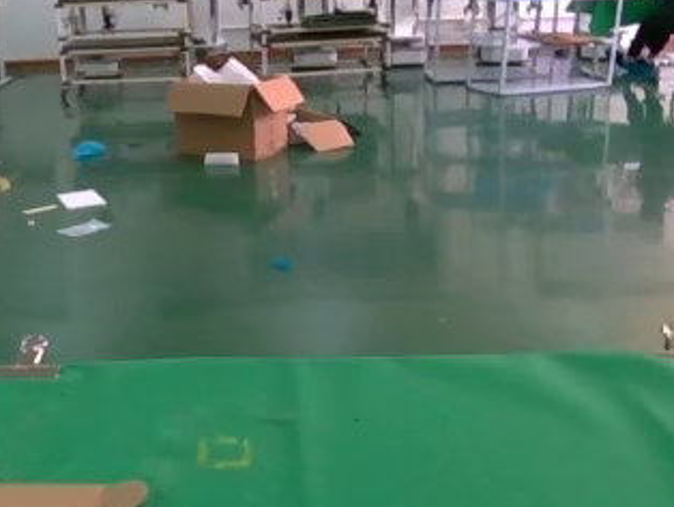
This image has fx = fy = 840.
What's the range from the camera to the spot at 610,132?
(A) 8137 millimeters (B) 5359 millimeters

B

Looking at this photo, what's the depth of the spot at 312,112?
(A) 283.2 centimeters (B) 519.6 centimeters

B

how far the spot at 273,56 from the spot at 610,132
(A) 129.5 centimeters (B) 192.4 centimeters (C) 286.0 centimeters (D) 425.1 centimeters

C

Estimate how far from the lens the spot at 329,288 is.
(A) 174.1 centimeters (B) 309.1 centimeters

B

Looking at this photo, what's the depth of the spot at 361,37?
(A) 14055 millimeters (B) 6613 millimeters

B

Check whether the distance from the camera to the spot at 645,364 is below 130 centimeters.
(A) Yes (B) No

A

